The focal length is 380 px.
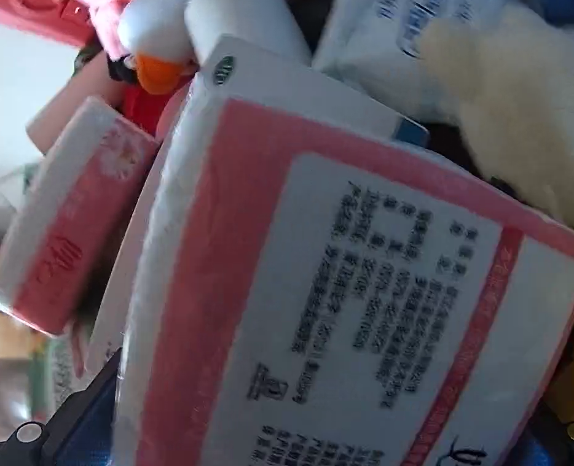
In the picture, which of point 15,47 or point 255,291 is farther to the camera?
point 15,47

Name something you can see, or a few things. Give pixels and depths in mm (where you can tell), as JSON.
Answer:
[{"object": "cream plush toy", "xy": [552, 123]}, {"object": "pink-and-white plastic-wrapped tissue pack", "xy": [343, 350], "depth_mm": 62}]

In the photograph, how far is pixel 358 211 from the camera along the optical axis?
6.0 centimetres

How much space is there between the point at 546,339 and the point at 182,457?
0.079 m

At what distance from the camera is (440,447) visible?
0.064m

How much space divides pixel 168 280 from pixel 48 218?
148mm

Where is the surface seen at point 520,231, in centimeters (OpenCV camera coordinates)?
(4.2, -0.1, 6.0)

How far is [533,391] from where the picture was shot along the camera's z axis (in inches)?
2.48

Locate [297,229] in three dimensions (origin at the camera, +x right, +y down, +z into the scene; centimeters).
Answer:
(0.2, -0.1, 6.1)

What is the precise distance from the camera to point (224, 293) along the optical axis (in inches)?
2.45

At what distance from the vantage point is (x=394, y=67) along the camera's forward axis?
115mm

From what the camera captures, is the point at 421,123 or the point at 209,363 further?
the point at 421,123

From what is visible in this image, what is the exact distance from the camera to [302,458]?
64 mm

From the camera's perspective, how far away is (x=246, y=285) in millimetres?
62

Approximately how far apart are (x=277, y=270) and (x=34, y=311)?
178 mm

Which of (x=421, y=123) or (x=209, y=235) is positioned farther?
(x=421, y=123)

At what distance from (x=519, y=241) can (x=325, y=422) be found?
0.049 m

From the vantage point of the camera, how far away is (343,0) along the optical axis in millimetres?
125
